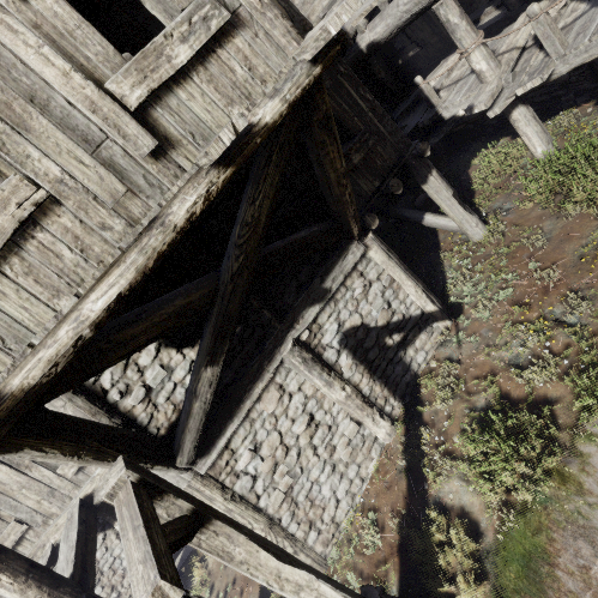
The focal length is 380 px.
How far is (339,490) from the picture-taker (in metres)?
7.11

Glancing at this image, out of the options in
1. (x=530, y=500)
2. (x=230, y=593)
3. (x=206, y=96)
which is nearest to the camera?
(x=206, y=96)

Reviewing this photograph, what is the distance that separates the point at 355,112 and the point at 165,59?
14.9 feet

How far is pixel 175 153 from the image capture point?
11.2 feet

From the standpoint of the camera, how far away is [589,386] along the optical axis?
215 inches

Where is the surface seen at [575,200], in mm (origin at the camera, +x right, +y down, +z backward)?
(5253, -1906, -7513)

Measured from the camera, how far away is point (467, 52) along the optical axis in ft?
23.8

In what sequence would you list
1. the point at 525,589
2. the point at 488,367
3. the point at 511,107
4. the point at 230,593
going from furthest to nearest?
the point at 230,593 > the point at 511,107 > the point at 488,367 > the point at 525,589

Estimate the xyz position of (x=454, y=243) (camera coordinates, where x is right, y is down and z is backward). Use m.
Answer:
(3.69, -1.35, -9.32)

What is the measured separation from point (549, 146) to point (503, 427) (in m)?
5.99

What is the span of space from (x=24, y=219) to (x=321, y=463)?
5883 mm

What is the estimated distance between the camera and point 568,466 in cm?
517

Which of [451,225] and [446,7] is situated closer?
[446,7]

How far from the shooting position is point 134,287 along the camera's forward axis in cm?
332

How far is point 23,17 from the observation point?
284 centimetres

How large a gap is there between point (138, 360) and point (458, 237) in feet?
24.9

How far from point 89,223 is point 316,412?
16.3 feet

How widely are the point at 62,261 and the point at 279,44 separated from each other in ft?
9.82

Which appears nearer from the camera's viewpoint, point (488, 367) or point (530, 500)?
point (530, 500)

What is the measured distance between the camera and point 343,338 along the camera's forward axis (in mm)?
6923

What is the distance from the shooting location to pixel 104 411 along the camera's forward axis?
207 inches

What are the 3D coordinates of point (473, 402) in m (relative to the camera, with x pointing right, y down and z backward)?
(2.87, 1.67, -6.68)

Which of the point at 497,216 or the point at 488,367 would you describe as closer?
the point at 488,367
